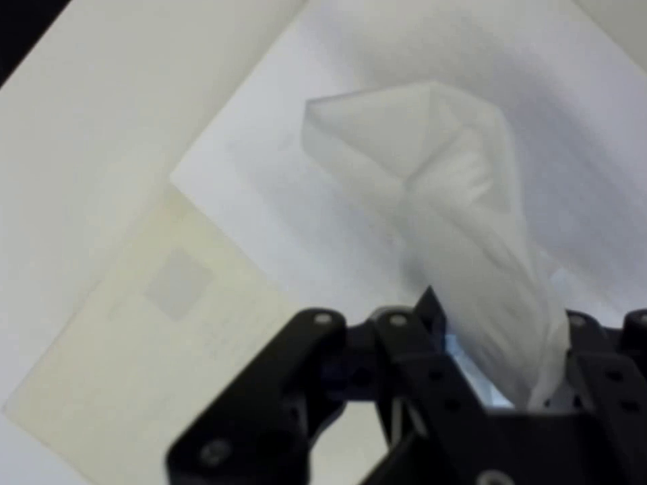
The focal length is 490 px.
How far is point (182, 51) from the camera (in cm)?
20.7
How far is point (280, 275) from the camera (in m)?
0.194
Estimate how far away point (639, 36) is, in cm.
16.9
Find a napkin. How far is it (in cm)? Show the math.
Position in the image: (431, 182)
Endpoints: (370, 90), (570, 340)
Size in the image = √((570 − 370)² + (340 − 90)²) = 320 px
Physical size ≈ 8.9 cm
Distance = focal length × physical size ÷ size in the image = 490 × 8.9 ÷ 320 = 13.6 cm
